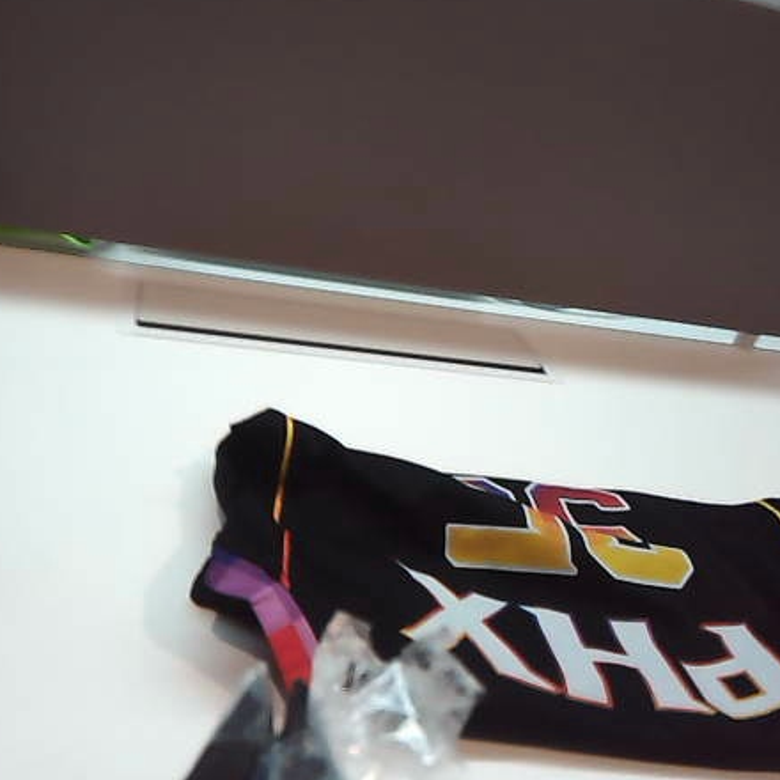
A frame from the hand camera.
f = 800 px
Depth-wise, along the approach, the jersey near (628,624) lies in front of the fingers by 26.5 cm.
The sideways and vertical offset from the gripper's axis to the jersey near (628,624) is 15.7 cm to the right and 25.3 cm down.
